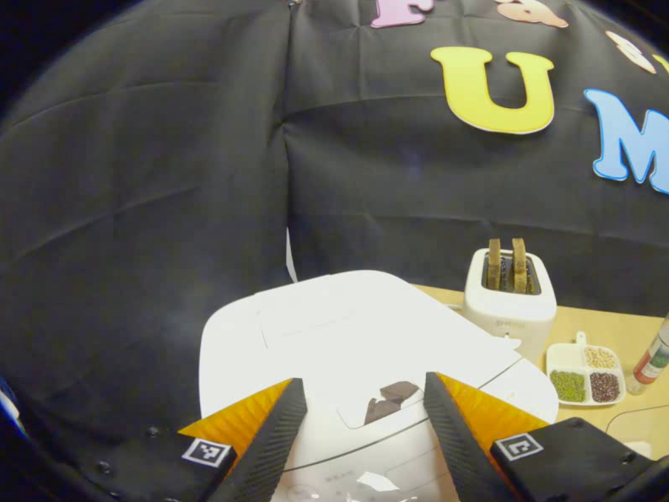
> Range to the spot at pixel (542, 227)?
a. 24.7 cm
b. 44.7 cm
b
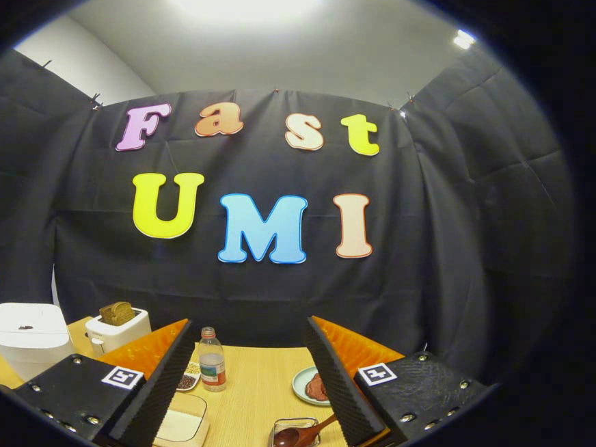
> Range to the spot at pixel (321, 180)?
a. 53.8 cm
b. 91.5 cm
b
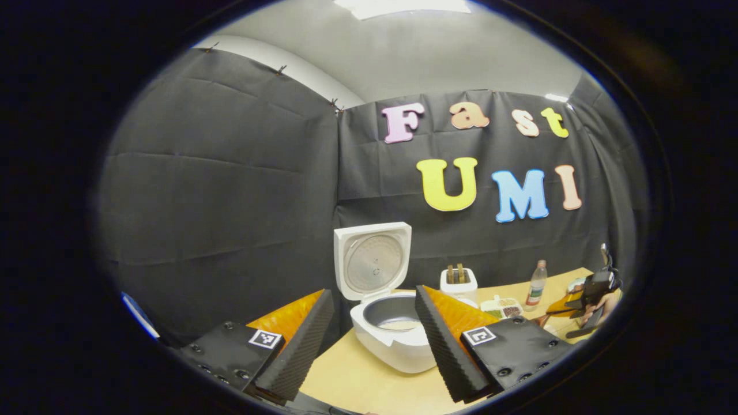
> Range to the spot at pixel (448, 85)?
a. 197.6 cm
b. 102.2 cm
a
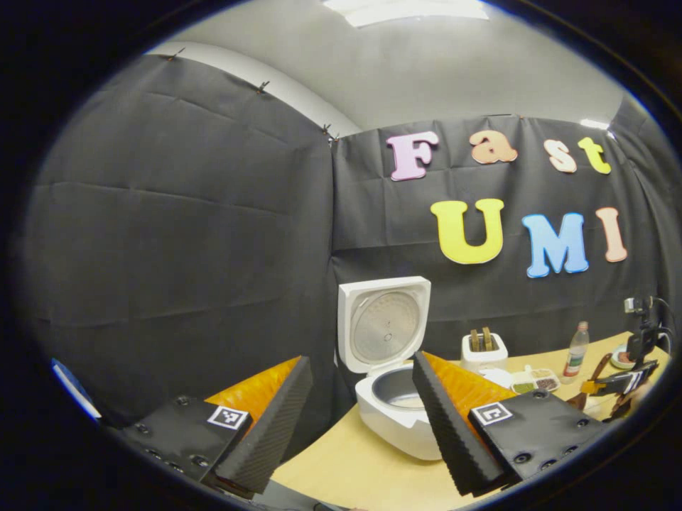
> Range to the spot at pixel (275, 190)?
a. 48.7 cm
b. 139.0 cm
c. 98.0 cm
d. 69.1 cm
c
